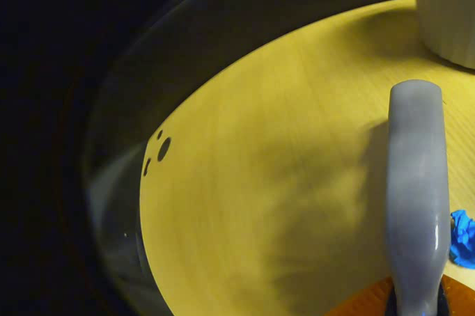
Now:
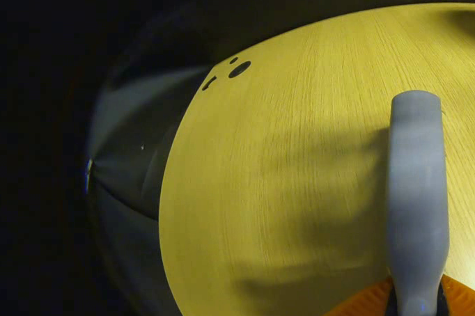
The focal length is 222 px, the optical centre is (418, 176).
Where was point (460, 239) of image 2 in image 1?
out of view
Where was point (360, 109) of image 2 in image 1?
[260, 204]
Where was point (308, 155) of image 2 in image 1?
[238, 263]
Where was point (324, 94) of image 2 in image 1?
[229, 185]
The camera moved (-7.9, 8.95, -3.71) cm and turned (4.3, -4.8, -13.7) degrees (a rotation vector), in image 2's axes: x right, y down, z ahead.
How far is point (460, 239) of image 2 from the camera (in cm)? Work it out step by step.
Match in image 1: out of view, so can't triangulate
Estimated depth ≈ 16.6 cm
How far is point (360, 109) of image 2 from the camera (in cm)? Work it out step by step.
Match in image 1: (260, 204)
Lens distortion: too large to triangulate
Estimated depth ≈ 22.2 cm
